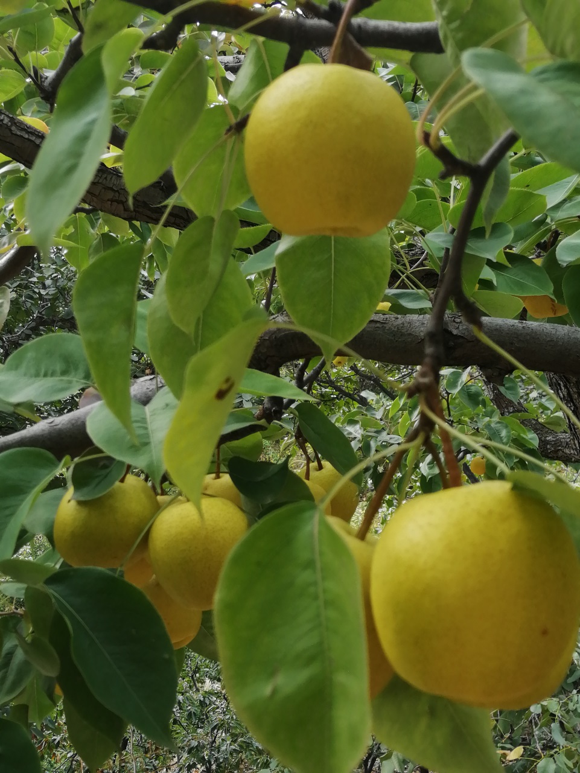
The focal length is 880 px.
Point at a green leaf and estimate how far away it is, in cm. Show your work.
Position in the image: (69, 149)
Edges: (38, 248), (99, 50)
Apparent span = √((99 - 38)² + (248 - 50)²) = 207 px
Actual span ≈ 7.6 cm
Depth = focal length × actual span / apparent span = 880 × 7.6 / 207 = 32.3 cm
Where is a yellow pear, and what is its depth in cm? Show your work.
Position in the image: (373, 638)
Edges: (348, 524), (382, 690)
Apparent span = √((382 - 348)² + (690 - 524)²) = 169 px
Actual span ≈ 7.3 cm
Depth = focal length × actual span / apparent span = 880 × 7.3 / 169 = 38.0 cm
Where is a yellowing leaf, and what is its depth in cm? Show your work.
Position in the image: (207, 404)
Edges: (176, 484), (253, 316)
Apparent span = √((253 - 176)² + (484 - 316)²) = 185 px
Actual span ≈ 7.0 cm
Depth = focal length × actual span / apparent span = 880 × 7.0 / 185 = 33.3 cm
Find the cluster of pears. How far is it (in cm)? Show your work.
Position in the image: (156, 543)
Edges: (55, 516), (223, 563)
Apparent span = √((223 - 55)² + (563 - 516)²) = 174 px
Actual span ≈ 10.9 cm
Depth = focal length × actual span / apparent span = 880 × 10.9 / 174 = 55.1 cm
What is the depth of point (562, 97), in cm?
31.6
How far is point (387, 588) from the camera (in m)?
0.335
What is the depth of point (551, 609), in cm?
32.8
